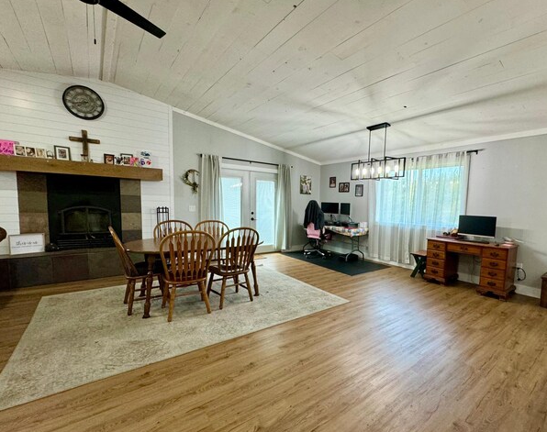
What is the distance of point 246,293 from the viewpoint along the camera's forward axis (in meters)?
3.55

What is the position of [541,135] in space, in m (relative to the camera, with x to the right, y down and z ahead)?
(3.76, -1.13, 3.39)

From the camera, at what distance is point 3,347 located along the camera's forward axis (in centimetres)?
221

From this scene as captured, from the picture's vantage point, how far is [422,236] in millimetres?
4768

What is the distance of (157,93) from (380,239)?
5253 millimetres

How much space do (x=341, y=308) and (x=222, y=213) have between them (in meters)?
3.19

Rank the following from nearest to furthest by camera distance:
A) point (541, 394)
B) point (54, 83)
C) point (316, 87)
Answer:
point (541, 394)
point (316, 87)
point (54, 83)

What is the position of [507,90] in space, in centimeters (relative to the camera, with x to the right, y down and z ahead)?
(260, -139, 268)

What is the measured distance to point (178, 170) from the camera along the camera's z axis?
15.9 feet

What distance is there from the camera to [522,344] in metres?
2.32

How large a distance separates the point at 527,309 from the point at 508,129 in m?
2.51

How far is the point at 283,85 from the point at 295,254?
3.96 metres

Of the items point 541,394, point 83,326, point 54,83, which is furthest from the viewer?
point 54,83

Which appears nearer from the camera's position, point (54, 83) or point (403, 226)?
point (54, 83)

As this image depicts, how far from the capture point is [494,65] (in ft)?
7.62

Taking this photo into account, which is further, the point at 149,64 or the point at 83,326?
the point at 149,64

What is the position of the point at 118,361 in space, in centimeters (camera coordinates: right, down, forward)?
(-123, 117, 202)

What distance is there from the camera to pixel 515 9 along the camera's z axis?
68.4 inches

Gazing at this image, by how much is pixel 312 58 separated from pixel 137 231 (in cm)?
399

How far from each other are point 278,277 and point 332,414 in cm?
272

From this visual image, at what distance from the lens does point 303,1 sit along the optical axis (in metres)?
1.97

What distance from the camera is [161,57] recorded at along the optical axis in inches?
123
